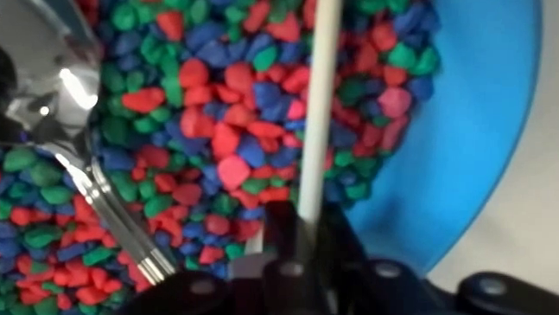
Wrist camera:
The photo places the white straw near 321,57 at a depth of 14.2cm.
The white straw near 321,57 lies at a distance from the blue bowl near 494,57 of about 3.6cm.
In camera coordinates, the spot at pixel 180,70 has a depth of 14.6cm.
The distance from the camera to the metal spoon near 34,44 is 12.4cm.
